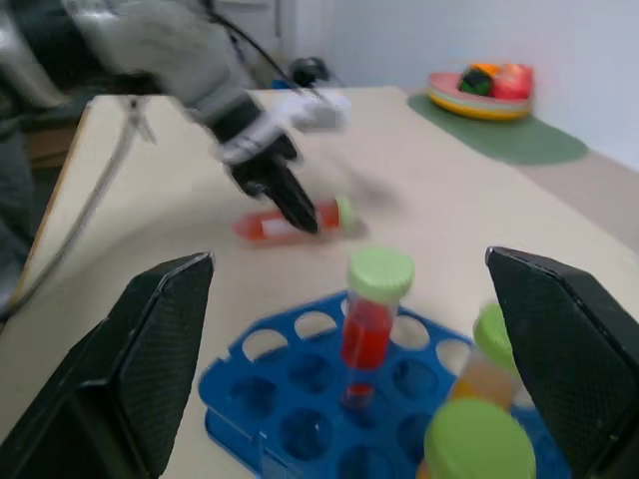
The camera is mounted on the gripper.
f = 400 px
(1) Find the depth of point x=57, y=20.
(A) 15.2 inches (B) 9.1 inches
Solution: B
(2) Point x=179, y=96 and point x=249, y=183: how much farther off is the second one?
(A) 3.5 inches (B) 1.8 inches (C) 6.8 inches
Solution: B
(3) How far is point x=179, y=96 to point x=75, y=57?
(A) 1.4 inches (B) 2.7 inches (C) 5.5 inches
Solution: B
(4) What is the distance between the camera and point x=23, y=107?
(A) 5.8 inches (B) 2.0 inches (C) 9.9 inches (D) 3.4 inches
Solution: C
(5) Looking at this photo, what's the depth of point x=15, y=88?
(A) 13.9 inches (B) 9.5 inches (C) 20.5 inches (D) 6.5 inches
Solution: B
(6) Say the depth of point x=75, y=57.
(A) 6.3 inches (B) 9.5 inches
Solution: B
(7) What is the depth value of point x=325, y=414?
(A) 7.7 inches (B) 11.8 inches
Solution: A
